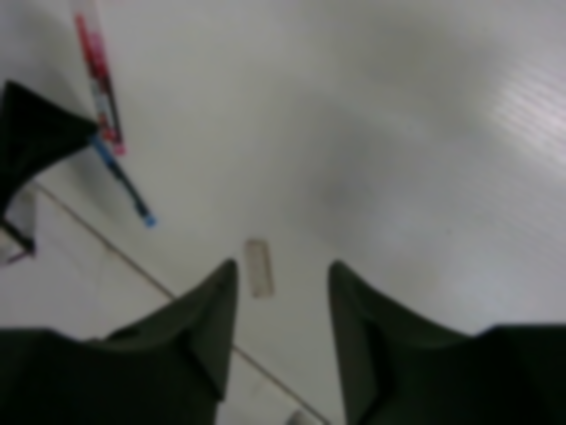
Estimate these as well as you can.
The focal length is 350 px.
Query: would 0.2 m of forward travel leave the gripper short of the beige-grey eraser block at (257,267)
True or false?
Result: False.
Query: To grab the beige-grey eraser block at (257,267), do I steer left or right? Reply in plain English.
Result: With respect to the fingers, the beige-grey eraser block at (257,267) is located on the left.
